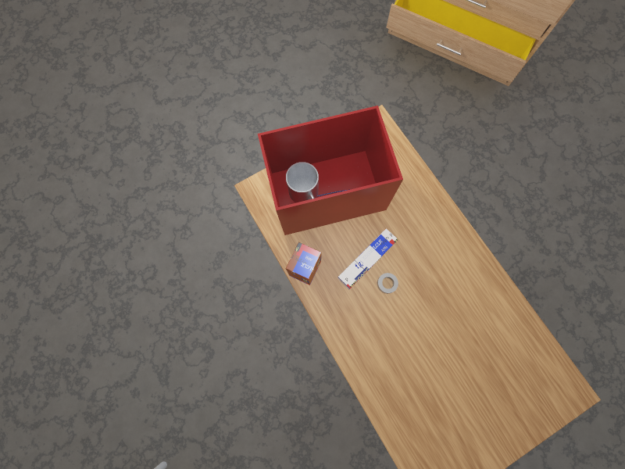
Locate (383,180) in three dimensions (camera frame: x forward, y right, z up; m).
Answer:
(0.981, 0.190, 0.146)

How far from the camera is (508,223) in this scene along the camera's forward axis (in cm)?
169.0

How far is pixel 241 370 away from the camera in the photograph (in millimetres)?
1545

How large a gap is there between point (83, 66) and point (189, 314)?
1466mm

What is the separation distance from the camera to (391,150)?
0.857 metres

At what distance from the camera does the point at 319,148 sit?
3.319 feet

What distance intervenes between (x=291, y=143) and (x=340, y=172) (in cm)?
19.8

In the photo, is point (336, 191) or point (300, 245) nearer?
point (300, 245)

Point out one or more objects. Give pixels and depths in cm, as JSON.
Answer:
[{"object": "box", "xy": [367, 259], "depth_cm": 97.5}, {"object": "mug", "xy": [302, 182], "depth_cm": 106.6}]

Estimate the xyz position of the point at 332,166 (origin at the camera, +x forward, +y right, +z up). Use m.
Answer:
(1.085, 0.059, 0.203)

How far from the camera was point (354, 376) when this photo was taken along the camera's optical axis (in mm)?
937

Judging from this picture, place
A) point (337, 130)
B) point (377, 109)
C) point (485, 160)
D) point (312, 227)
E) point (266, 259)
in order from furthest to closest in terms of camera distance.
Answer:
1. point (485, 160)
2. point (266, 259)
3. point (312, 227)
4. point (337, 130)
5. point (377, 109)

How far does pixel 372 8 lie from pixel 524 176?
1.218m

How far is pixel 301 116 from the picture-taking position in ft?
6.078

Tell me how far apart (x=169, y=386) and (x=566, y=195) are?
198.5cm

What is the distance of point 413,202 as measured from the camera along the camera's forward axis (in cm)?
105.5

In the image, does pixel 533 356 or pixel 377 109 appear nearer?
pixel 377 109

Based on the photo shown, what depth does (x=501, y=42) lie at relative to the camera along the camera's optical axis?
1.715 m
